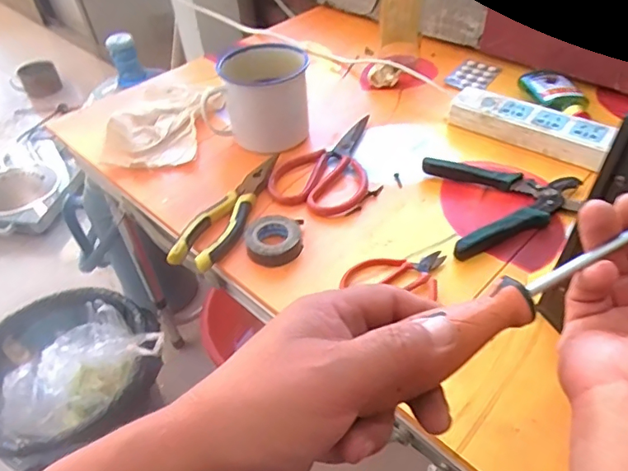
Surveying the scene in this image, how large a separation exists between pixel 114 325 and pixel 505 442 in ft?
2.185

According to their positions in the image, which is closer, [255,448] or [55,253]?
[255,448]

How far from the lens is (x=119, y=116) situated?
60.9 cm

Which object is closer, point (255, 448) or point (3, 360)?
point (255, 448)

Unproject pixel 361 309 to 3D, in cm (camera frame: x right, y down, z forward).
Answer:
(2.4, 3.7, 24.7)

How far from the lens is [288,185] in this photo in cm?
56.1

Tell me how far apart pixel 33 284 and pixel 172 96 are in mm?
940

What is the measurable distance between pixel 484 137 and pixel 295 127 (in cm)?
22.4

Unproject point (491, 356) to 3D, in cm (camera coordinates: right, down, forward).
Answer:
(14.1, 9.6, 39.2)

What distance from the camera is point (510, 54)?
71.5 cm

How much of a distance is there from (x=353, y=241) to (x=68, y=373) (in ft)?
1.709

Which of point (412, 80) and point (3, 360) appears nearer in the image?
point (412, 80)

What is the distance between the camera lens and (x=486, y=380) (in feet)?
1.238

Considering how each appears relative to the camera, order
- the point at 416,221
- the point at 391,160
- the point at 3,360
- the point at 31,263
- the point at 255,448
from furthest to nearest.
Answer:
1. the point at 31,263
2. the point at 3,360
3. the point at 391,160
4. the point at 416,221
5. the point at 255,448

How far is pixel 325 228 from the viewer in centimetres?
51.0

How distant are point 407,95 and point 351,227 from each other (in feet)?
0.849

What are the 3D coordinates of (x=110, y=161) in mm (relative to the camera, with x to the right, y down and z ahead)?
(-239, -86, 580)

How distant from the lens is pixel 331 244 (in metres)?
0.495

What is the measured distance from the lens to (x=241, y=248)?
492mm

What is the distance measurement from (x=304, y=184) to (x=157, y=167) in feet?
0.589

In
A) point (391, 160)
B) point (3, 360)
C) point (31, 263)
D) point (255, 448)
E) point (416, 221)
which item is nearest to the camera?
point (255, 448)

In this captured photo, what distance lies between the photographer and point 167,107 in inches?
25.54

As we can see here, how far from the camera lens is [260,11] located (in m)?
1.068
